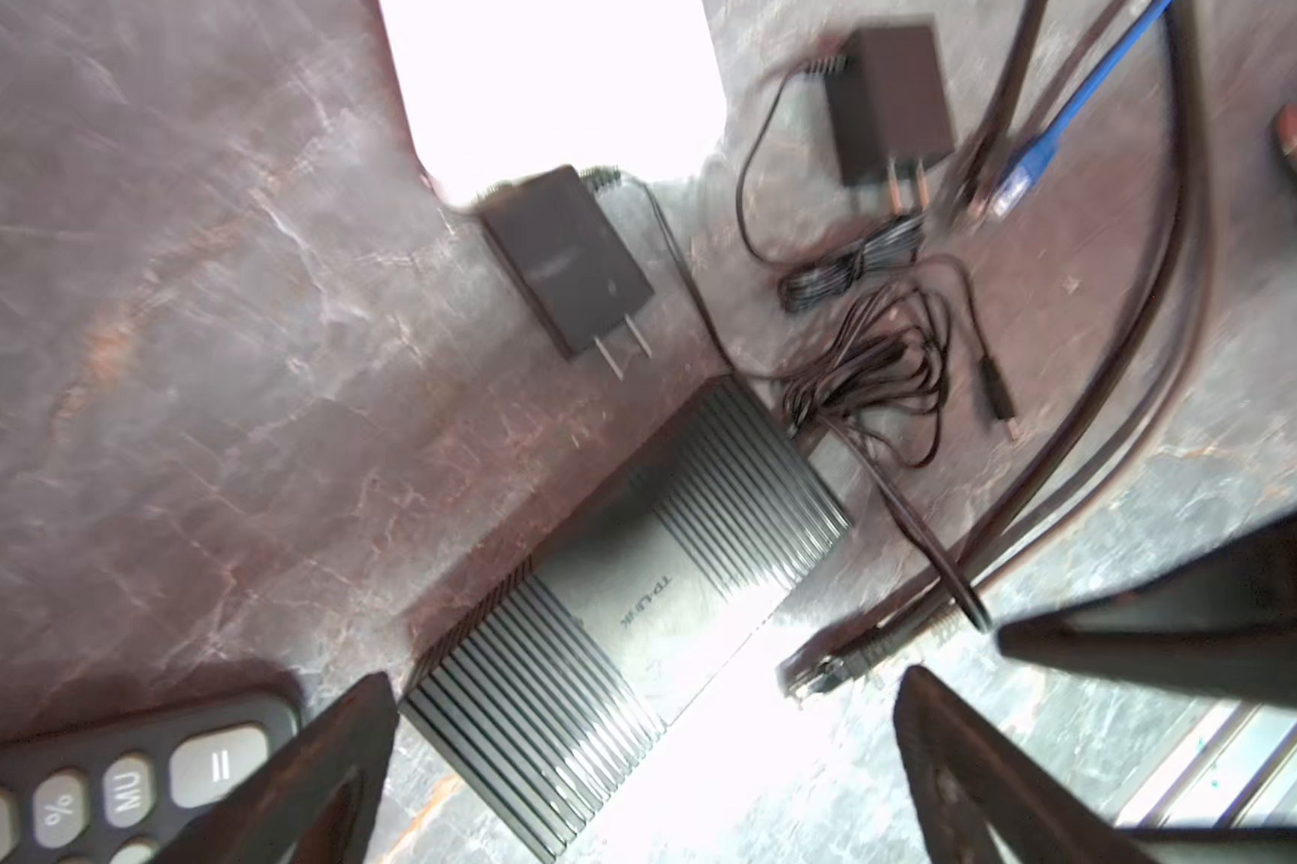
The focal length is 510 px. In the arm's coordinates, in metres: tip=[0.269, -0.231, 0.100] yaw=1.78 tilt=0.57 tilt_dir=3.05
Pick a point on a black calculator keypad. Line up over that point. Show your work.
Black calculator keypad: pixel (107, 781)
Spot straight below the gripper: (599, 600)
Offset right in the image ≈ -0.132 m
Offset up in the image ≈ -0.038 m
Image right, in the arm's axes = (cos(yaw), sin(yaw)) = (cos(1.78), sin(1.78)) = (-0.208, 0.978)
Image up, in the arm's axes = (-sin(yaw), cos(yaw)) = (-0.978, -0.208)
Move = offset right · image right + offset up · image up = -0.132 · (-0.208, 0.978) + (-0.038) · (-0.978, -0.208) = (0.065, -0.121) m
Target = tip + move = (0.269, -0.231) + (0.065, -0.121) = (0.334, -0.352) m
Length of the move = √(0.065² + (-0.121)²) = 0.137 m
Lined up before moving (within 0.02 m)? 0.137 ≥ 0.02, so no
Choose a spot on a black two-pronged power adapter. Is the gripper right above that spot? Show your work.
Black two-pronged power adapter: pixel (568, 265)
Spot straight below the gripper: (599, 600)
Offset right in the image ≈ -0.010 m
Offset up in the image ≈ 0.098 m
Image right, in the arm's axes = (cos(yaw), sin(yaw)) = (cos(1.78), sin(1.78)) = (-0.208, 0.978)
Image up, in the arm's axes = (-sin(yaw), cos(yaw)) = (-0.978, -0.208)
Move = offset right · image right + offset up · image up = -0.010 · (-0.208, 0.978) + 0.098 · (-0.978, -0.208) = (-0.094, -0.030) m
Target = tip + move = (0.269, -0.231) + (-0.094, -0.030) = (0.175, -0.261) m
Length of the move = √((-0.094)² + (-0.030)²) = 0.099 m
Lined up (within 0.02 m)? 0.099 ≥ 0.02, so no
